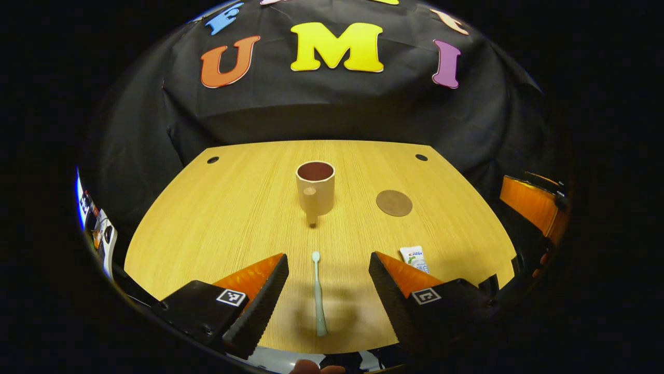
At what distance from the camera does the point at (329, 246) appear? 10.2 inches
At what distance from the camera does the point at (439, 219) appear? 11.7 inches
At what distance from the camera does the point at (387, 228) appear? 11.3 inches
